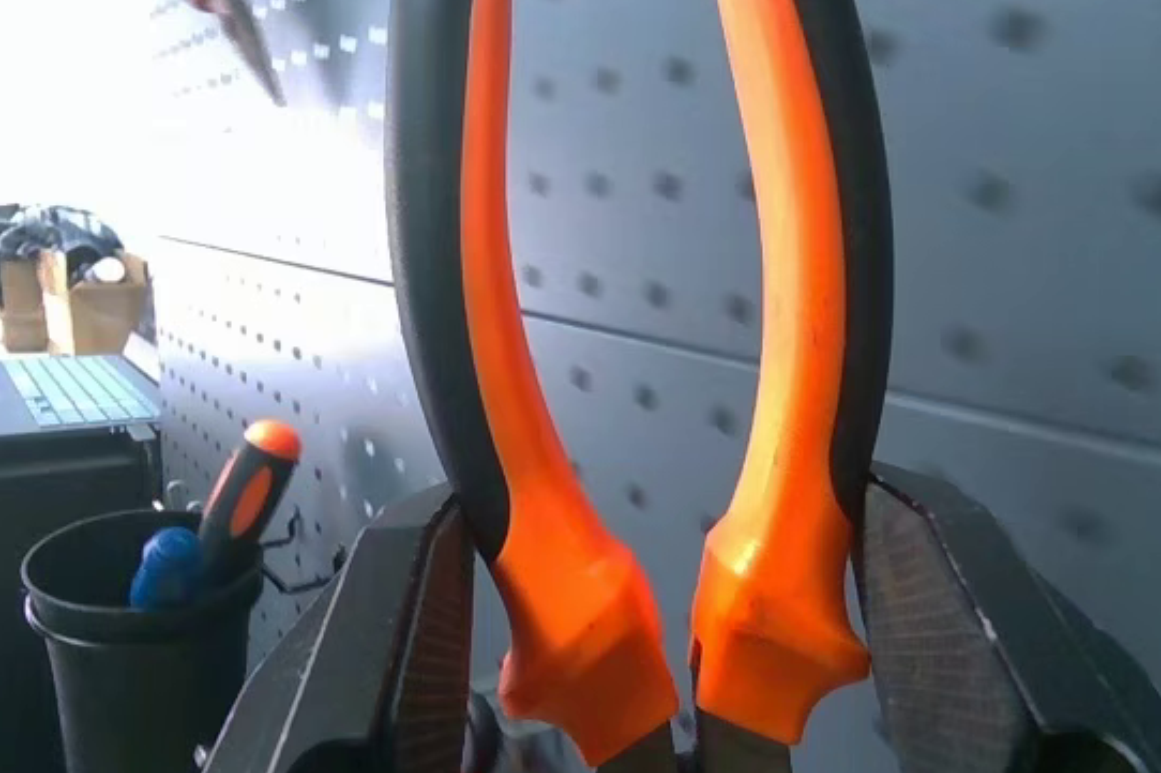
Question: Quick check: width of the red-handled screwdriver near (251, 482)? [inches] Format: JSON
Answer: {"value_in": 1.0}

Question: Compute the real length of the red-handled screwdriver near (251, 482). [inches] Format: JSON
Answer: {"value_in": 2.8}

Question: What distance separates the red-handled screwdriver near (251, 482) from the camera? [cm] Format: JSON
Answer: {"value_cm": 33.9}

